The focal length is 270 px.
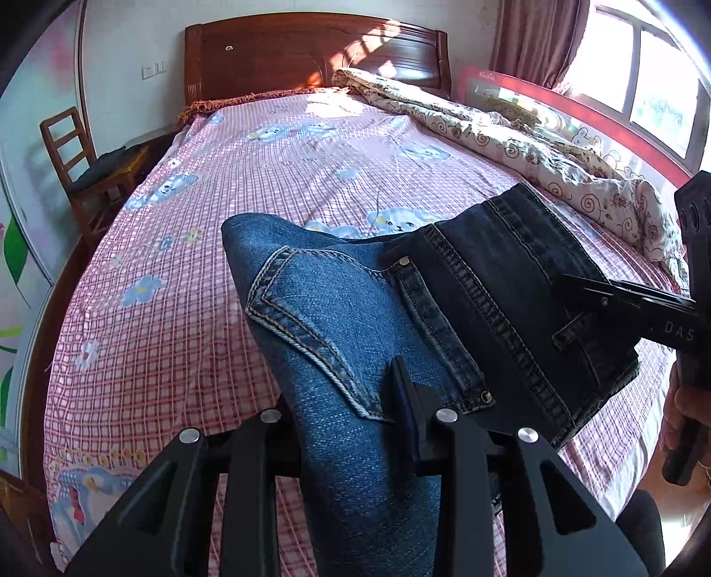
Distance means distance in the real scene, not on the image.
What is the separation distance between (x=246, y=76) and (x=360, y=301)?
1.702 meters

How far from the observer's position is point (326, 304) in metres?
0.129

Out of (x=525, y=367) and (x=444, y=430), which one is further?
(x=525, y=367)

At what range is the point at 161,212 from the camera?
38.6 centimetres

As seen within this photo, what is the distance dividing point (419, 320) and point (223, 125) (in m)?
1.017

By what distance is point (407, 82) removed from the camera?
1.435 m

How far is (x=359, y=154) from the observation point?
57.6 centimetres

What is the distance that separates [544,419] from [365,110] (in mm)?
1146

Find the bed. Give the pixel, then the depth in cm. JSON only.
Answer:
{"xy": [266, 154], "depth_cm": 56.6}

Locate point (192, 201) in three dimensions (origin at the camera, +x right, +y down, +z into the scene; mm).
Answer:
(-294, -175, 410)

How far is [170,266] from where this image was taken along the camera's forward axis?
0.294 metres

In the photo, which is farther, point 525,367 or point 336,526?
point 525,367

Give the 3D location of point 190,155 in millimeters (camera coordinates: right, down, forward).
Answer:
(-466, -405, 595)

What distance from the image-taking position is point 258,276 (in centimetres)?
13.5

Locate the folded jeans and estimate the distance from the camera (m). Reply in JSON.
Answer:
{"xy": [355, 319], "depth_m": 0.135}

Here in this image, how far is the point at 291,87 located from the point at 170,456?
69.97 inches

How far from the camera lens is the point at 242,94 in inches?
45.05

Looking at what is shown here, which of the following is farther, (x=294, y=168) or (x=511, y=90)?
(x=511, y=90)

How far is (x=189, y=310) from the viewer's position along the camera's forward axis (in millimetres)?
248
